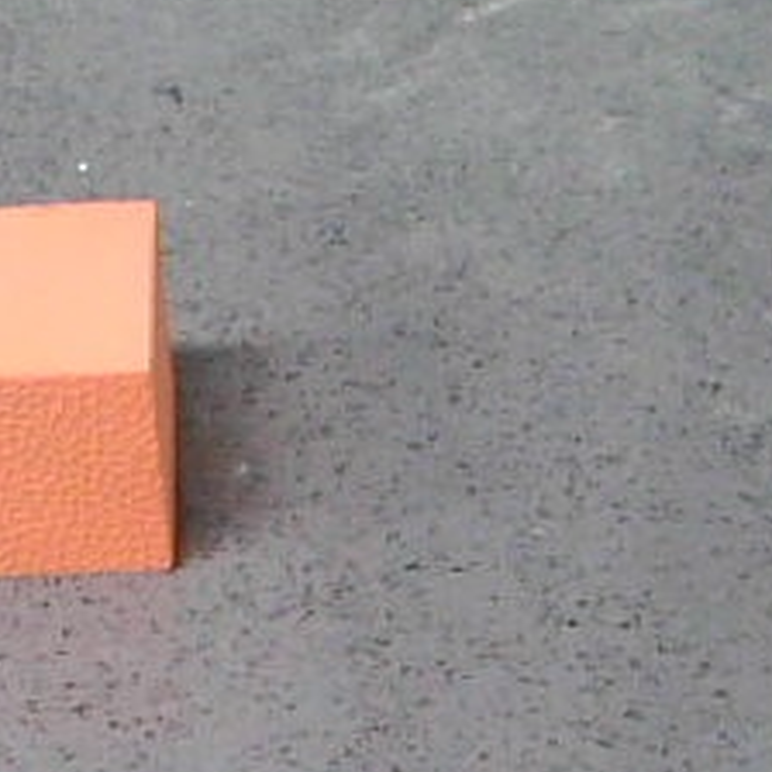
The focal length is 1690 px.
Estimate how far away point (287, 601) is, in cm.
37.5
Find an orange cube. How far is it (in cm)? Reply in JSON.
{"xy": [18, 373], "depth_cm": 34.2}
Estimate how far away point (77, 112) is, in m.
0.521
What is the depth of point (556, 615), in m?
0.367
